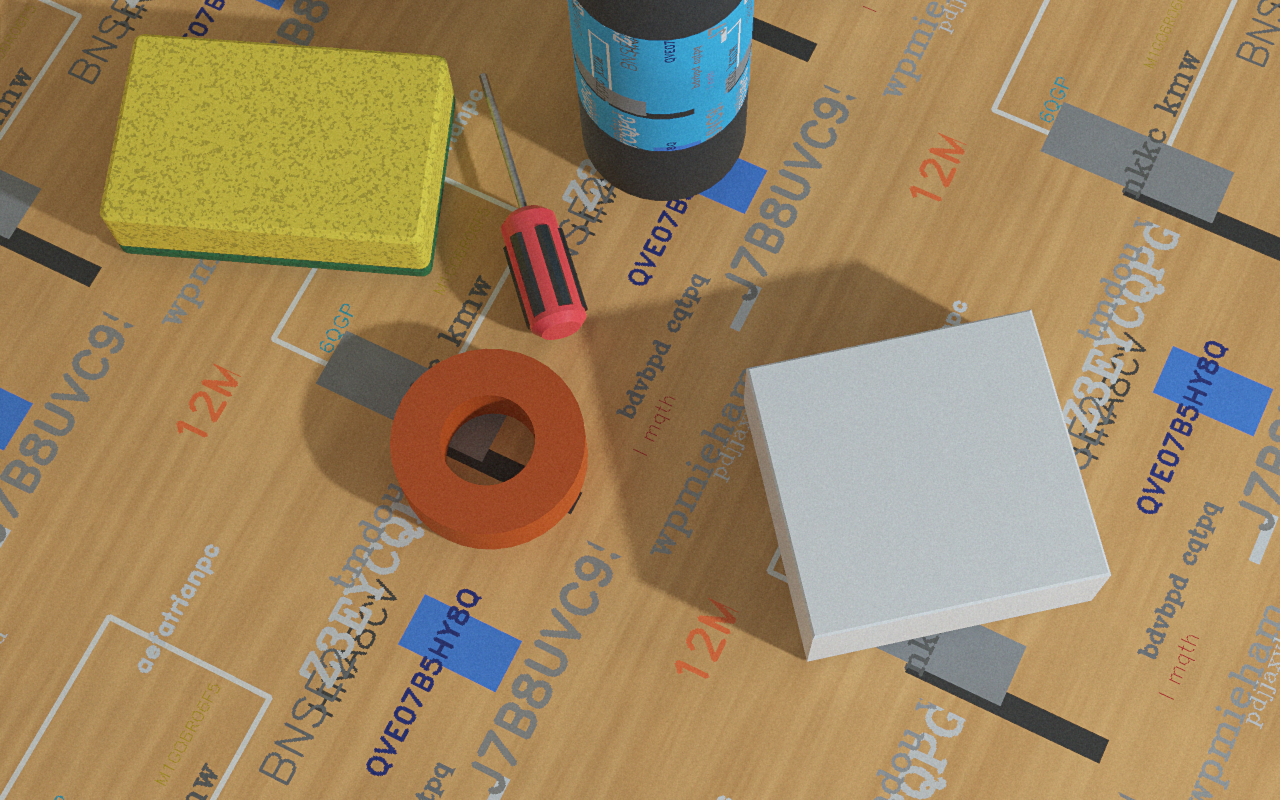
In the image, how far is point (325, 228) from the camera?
2.286 feet

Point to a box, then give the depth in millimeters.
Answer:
(922, 485), 657 millimeters

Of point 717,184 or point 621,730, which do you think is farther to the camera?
point 717,184

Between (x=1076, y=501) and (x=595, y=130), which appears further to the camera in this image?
(x=595, y=130)

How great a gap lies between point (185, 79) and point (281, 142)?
4.3 centimetres

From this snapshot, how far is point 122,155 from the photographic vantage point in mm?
708

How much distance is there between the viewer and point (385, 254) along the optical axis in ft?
2.318

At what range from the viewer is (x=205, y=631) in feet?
2.238

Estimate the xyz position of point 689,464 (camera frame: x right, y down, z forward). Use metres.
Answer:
(0.017, 0.022, 0.698)

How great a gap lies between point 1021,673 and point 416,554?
0.206 metres

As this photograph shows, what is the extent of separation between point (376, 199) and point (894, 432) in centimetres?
19.5

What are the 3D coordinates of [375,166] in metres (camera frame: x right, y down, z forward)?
(-0.092, -0.081, 0.704)

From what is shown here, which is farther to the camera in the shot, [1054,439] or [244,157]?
[244,157]

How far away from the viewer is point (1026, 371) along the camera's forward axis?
2.198 ft

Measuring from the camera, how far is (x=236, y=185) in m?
0.703

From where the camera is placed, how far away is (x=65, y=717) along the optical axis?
0.673 metres

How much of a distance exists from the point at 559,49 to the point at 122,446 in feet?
0.704

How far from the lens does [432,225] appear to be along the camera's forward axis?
0.716 m
